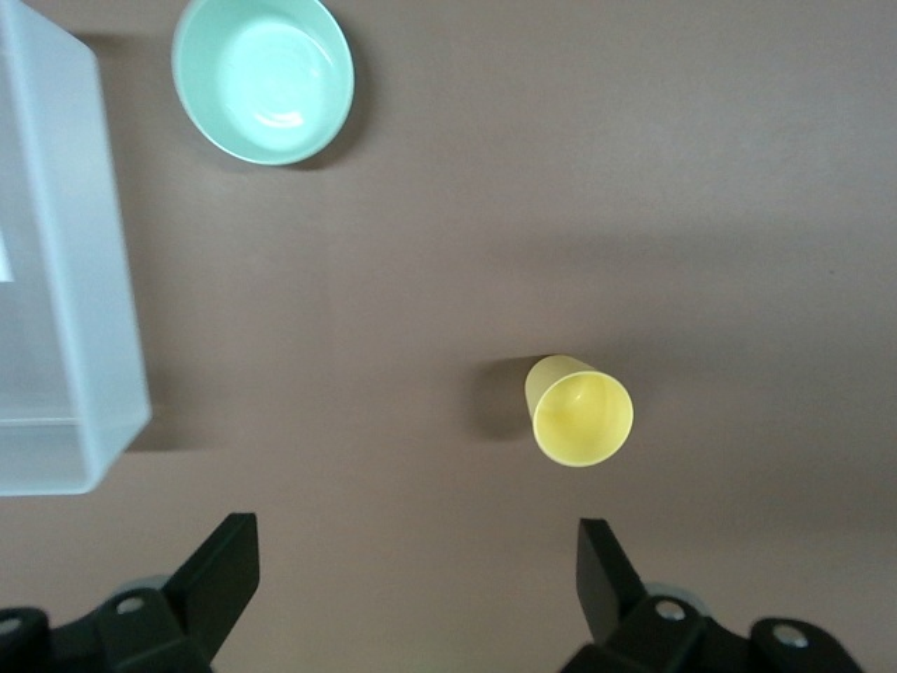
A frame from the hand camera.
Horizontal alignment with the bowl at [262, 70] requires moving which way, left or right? Left.
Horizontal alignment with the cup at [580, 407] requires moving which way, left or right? Right.
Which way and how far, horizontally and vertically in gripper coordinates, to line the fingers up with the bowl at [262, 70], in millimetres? Left by 134mm and up by 245mm.
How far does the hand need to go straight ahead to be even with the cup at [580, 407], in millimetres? Approx. 310mm.
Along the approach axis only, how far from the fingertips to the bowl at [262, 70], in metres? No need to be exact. Approx. 0.26m.
